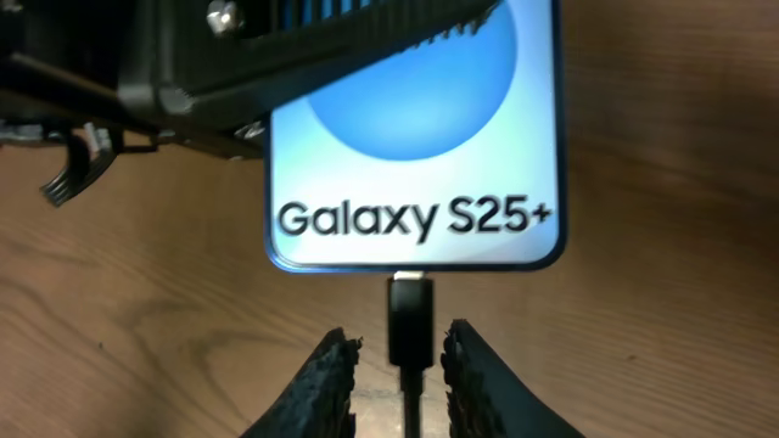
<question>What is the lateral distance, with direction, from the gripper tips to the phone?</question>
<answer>Right: 7 mm.</answer>
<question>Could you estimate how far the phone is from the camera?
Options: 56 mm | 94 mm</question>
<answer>94 mm</answer>
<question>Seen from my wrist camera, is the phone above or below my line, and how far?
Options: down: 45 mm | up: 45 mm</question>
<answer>up: 45 mm</answer>
